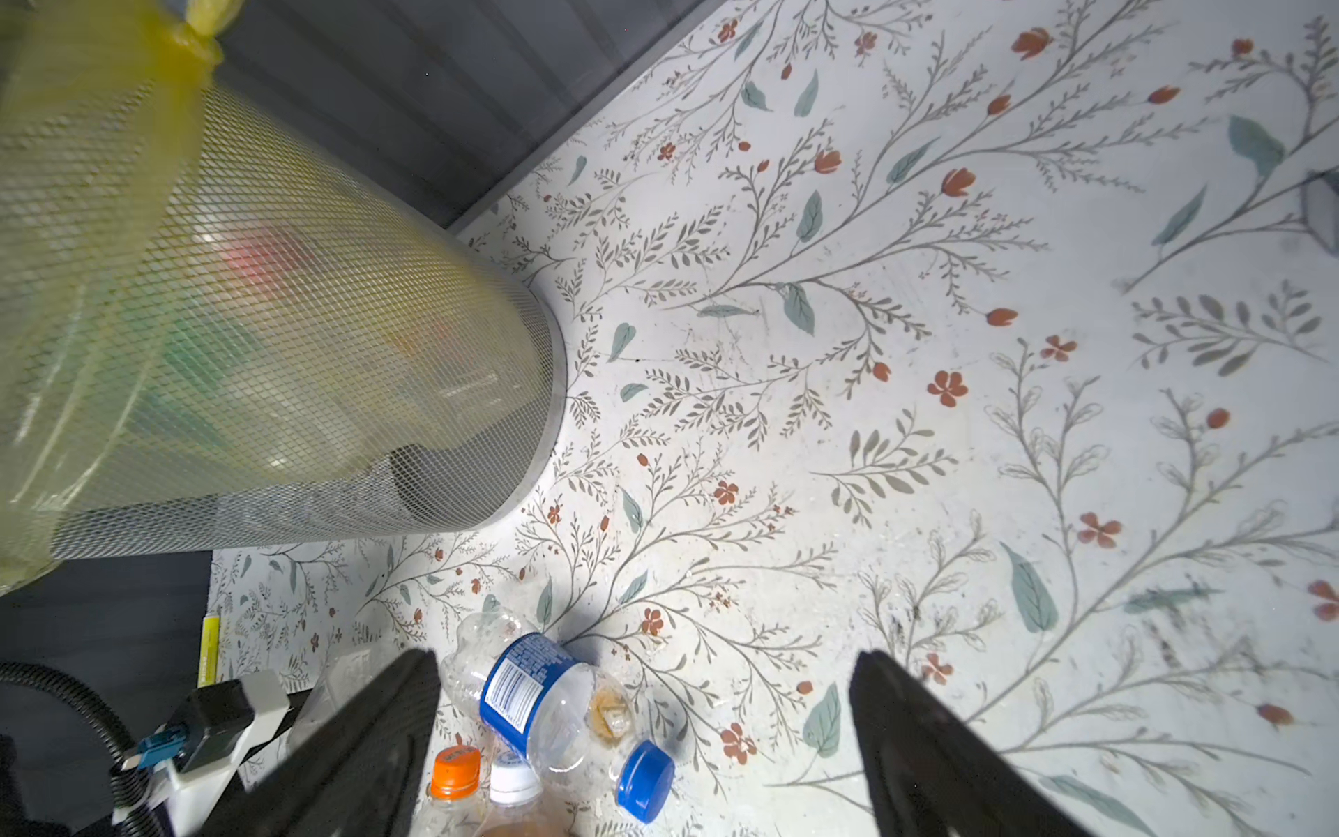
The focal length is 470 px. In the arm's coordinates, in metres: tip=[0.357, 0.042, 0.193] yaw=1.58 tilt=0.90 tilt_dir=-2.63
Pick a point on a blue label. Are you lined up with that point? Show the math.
Blue label: at (532, 664)
Going straight down, the gripper lands at: (832, 608)
Offset right in the image ≈ -0.166 m
Offset up in the image ≈ -0.033 m
Image right, in the arm's axes = (cos(yaw), sin(yaw)) = (cos(1.58), sin(1.58)) = (-0.009, 1.000)
Image up, in the arm's axes = (-sin(yaw), cos(yaw)) = (-1.000, -0.009)
Move = offset right * image right + offset up * image up = -0.166 * (-0.009, 1.000) + (-0.033) * (-1.000, -0.009) = (0.034, -0.166) m
Goal = tip + move = (0.357, 0.042) + (0.034, -0.166) = (0.391, -0.124) m
Distance to move = sqrt(0.034^2 + (-0.166)^2) = 0.169 m
Lined up (within 0.02 m)? 0.169 >= 0.02, so no
